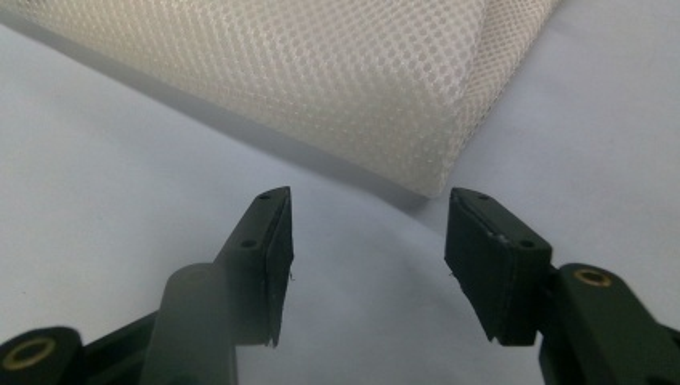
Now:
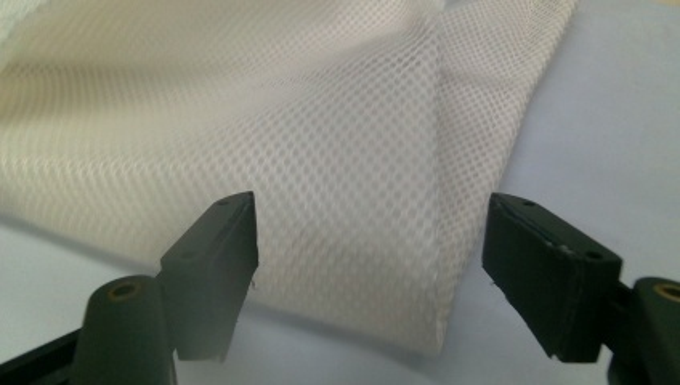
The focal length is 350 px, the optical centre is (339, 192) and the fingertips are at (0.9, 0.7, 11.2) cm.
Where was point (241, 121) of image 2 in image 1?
out of view
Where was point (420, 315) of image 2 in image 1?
[429, 166]
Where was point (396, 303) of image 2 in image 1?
[409, 153]
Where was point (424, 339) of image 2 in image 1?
[427, 183]
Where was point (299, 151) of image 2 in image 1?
out of view
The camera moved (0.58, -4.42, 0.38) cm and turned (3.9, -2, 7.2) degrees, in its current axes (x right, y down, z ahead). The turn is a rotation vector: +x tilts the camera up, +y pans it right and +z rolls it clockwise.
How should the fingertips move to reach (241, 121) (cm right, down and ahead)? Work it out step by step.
In image 1: out of view, so can't triangulate
Depth by eye ≈ 14.1 cm
Right of the camera = (x - centre x) × depth / focal length = (241 - 339) × 14.1 / 350 = -3.9 cm
Down from the camera = (y - centre y) × depth / focal length = (121 - 192) × 14.1 / 350 = -2.9 cm
Offset = (right, down, depth) - fingertips = (-3.9, -2.9, 14.1) - (0.9, 0.7, 11.2) = (-4.8, -3.6, 2.9) cm
Between the fingers? no
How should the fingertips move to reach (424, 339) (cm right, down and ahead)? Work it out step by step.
In image 1: (427, 183)
Lens distortion: small
Corrected for the turn = (427, 183) rotated by (-3.9, 2, -7.2) degrees = (440, 195)
Disparity in y = 195 - 339 = -144 px
Pixels from centre = 195 - 192 = 3 px
Depth = (focal length × move down - pixels from centre × move ahead) / disparity = (350 × (-4.42) - 3 × 0.38) / (-144) = (-1547 - 1.14) / (-144) = -1548.14 / (-144) = 10.8 cm
Right of the camera = (x - centre x) × depth / focal length = (424 - 339) × 10.8 / 350 = 2.6 cm
Down from the camera = (y - centre y) × depth / focal length = (339 - 192) × 10.8 / 350 = 4.5 cm
Offset = (right, down, depth) - fingertips = (2.6, 4.5, 10.8) - (0.9, 0.7, 11.2) = (1.7, 3.8, -0.4) cm
Between the fingers? no
